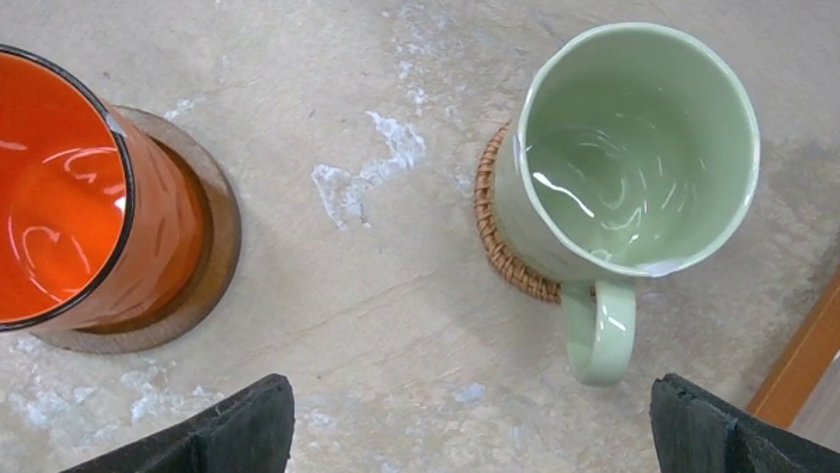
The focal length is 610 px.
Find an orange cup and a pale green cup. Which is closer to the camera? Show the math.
Orange cup: pixel (39, 208), depth ≈ 25.4 cm
Pale green cup: pixel (630, 149), depth ≈ 28.1 cm
Compare the depths: 25.4 < 28.1
Closer: orange cup
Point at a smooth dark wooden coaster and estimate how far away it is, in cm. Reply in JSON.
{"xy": [131, 336], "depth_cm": 26.7}
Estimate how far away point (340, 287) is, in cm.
28.7
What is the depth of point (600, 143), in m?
0.29
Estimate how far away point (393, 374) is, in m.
0.29
